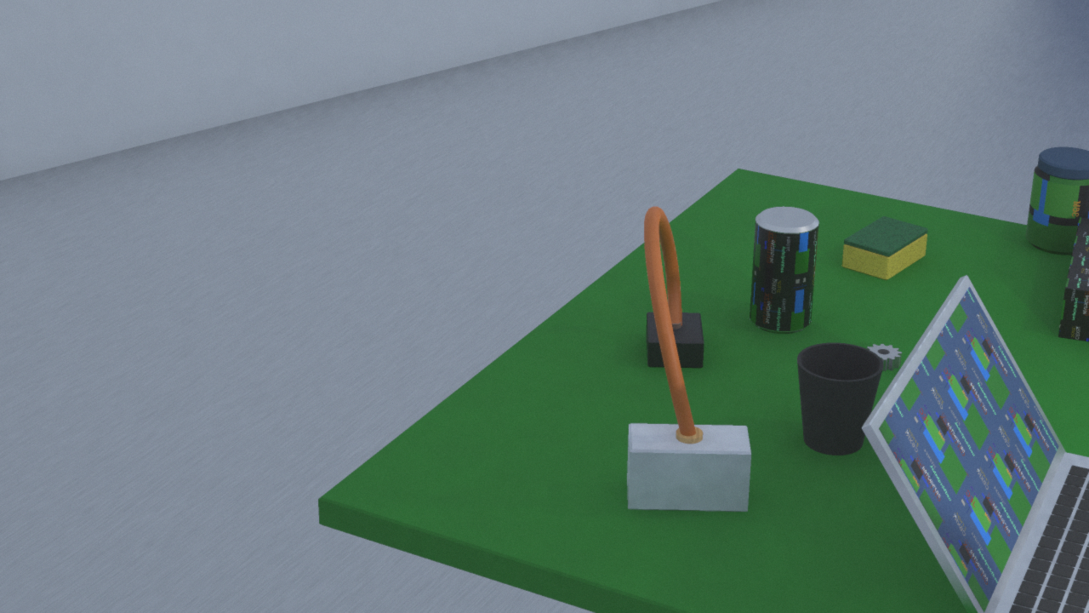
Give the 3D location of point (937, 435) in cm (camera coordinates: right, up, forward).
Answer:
(32.2, -10.6, 150.9)

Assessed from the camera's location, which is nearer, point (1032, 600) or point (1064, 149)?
point (1032, 600)

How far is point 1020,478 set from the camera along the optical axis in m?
1.605

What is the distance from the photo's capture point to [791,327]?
76.57 inches

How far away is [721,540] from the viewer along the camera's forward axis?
1.586 m

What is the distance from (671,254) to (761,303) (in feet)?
0.435

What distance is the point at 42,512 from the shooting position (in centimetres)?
312.9

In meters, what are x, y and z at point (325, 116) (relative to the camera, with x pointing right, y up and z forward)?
(-0.591, 0.513, 4.956)

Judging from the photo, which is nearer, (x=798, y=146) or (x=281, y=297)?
(x=281, y=297)

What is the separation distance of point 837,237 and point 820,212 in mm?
77

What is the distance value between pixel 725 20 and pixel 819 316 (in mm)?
3932

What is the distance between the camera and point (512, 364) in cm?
188.1

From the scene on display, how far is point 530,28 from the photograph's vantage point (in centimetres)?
549.4

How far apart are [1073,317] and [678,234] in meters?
0.483

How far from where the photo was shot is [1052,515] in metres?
1.603

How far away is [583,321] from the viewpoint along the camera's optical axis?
197.5cm

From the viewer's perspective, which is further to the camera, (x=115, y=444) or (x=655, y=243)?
(x=115, y=444)
